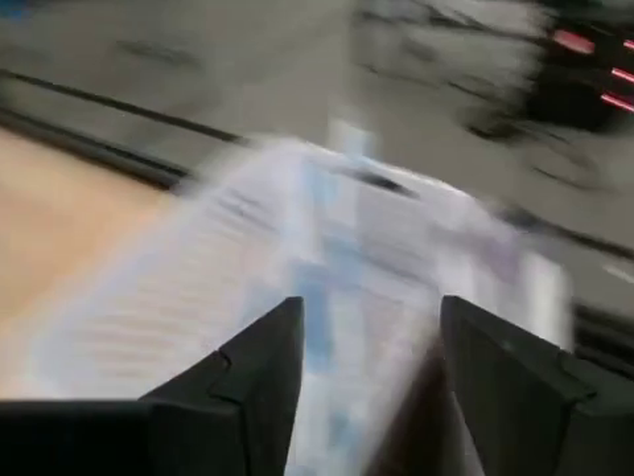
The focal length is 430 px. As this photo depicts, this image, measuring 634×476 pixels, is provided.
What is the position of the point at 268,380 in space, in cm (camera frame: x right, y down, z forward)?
(-0.8, 2.4, 7.1)

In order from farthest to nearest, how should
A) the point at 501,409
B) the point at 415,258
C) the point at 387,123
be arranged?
1. the point at 387,123
2. the point at 415,258
3. the point at 501,409

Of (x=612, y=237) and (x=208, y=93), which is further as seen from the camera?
(x=208, y=93)

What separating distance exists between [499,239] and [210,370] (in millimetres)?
166

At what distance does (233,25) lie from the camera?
317.8cm

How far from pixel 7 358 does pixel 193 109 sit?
2.17m

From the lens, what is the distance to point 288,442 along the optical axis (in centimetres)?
8.6

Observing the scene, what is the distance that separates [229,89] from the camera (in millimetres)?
2410

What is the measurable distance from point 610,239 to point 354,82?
1523 millimetres

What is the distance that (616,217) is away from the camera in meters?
1.49

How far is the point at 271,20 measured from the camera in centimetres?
320.9

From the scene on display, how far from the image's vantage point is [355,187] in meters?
0.26

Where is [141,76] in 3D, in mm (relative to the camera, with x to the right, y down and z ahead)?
(-1053, -975, 2596)

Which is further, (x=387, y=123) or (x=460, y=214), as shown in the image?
(x=387, y=123)

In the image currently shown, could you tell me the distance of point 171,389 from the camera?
63mm

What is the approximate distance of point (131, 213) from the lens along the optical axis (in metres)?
0.37

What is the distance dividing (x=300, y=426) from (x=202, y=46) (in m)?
3.13

